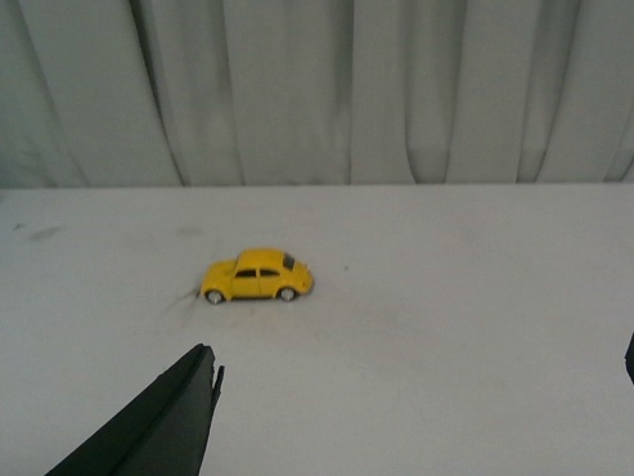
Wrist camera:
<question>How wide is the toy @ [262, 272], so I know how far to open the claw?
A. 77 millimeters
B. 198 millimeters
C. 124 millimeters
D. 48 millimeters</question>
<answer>D</answer>
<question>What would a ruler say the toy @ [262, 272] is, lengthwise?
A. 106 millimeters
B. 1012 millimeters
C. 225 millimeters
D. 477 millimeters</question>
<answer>A</answer>
